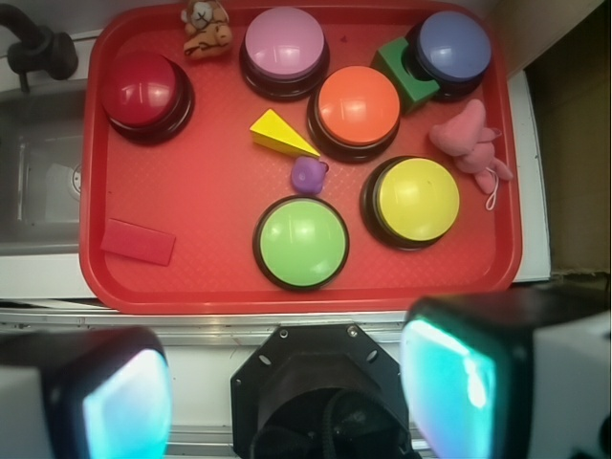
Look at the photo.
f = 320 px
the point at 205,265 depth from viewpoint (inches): 12
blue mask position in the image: not visible
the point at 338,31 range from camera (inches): 12
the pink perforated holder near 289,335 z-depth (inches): not in this picture
